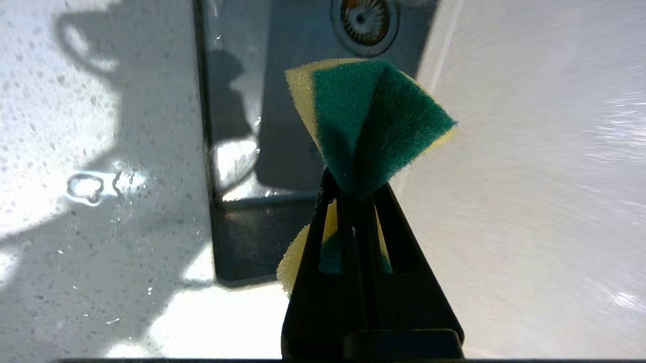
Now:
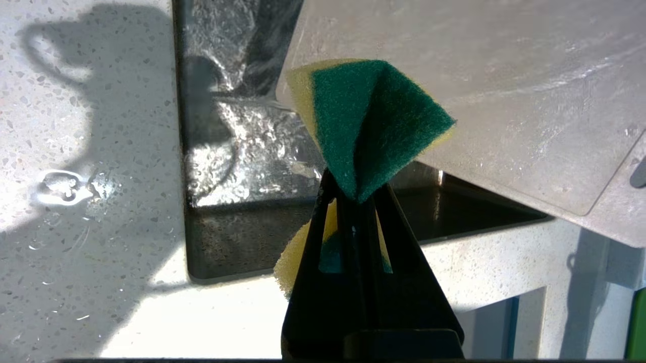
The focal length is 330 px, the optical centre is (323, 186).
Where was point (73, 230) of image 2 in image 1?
[99, 233]
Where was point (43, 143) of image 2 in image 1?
[66, 146]
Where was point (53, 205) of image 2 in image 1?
[79, 209]
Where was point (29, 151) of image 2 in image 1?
[52, 154]
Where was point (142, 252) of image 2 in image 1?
[169, 256]
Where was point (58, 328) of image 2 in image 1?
[89, 332]
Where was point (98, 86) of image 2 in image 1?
[118, 84]
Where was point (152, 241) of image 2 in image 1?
[178, 244]
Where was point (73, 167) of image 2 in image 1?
[97, 169]
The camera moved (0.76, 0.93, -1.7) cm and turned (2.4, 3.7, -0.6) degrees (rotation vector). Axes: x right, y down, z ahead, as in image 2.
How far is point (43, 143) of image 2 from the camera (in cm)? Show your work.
Same point in image 1: (66, 146)
Lens distortion: small
Corrected for the turn = (66, 146) rotated by (-2.4, -3.7, 0.6) degrees = (32, 155)
Parallax in y = 155 - 143 = 12 px
Pixels from centre = 155 - 186 = -31 px
Depth = (focal length * move down - pixels from centre * move ahead) / parallax = (330 * 0.93 - (-31) * (-1.7)) / 12 = (306.9 - 52.7) / 12 = 254.2 / 12 = 21.2 cm
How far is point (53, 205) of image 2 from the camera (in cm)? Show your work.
Same point in image 1: (79, 209)
Lens distortion: small
Corrected for the turn = (79, 209) rotated by (-2.4, -3.7, 0.6) degrees = (43, 222)
Parallax in y = 222 - 205 = 17 px
Pixels from centre = 222 - 186 = 36 px
Depth = (focal length * move down - pixels from centre * move ahead) / parallax = (330 * 0.93 - 36 * (-1.7)) / 17 = (306.9 - (-61.2)) / 17 = 368.1 / 17 = 21.7 cm
